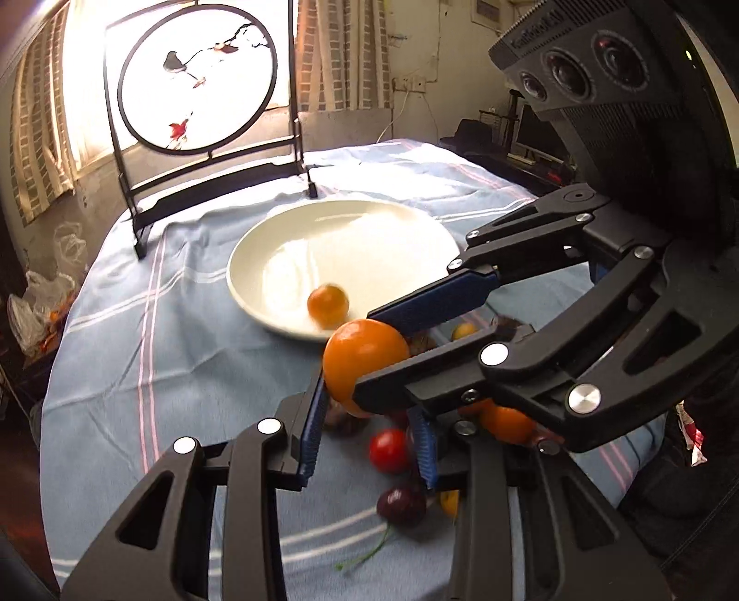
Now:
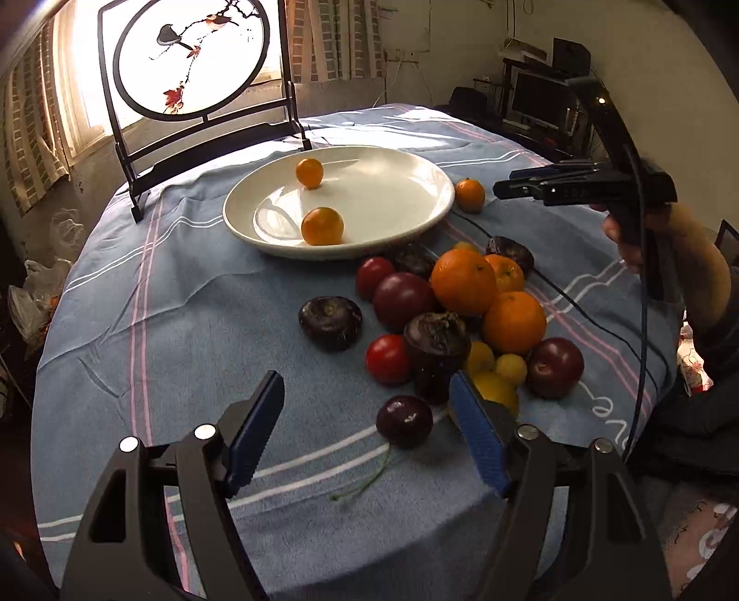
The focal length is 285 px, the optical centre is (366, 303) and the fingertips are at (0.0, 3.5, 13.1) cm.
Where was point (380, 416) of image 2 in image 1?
[380, 503]
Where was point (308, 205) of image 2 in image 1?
[312, 268]
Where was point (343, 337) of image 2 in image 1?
[348, 428]
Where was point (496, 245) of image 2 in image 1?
[498, 327]
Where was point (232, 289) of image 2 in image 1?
[238, 362]
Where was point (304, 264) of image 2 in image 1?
[309, 345]
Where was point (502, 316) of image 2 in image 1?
[496, 414]
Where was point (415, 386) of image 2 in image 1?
[412, 475]
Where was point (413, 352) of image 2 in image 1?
[413, 446]
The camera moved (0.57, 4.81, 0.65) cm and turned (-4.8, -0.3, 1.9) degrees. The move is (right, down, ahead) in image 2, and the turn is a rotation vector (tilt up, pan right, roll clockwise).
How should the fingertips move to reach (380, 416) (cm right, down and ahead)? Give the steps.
Same point in image 1: (380, 503)
Lens distortion: too large to triangulate
Estimated depth: about 14.2 cm
Right of the camera: about 0.7 cm
Down from the camera: about 6.0 cm
From the fingertips = (right, down, depth) - fingertips = (0.7, 6.0, 14.2) - (0.0, 3.5, 13.1) = (0.7, 2.5, 1.1) cm
Would the fingertips close on that exact spot? no
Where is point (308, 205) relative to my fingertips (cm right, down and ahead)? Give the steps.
Same point in image 1: (312, 268)
Lens distortion: too large to triangulate
Estimated depth: about 31.4 cm
Right of the camera: about -6.8 cm
Down from the camera: about -11.5 cm
From the fingertips = (right, down, depth) - fingertips = (-6.8, -11.5, 31.4) - (0.0, 3.5, 13.1) = (-6.8, -15.0, 18.3) cm
Would the fingertips close on that exact spot? no
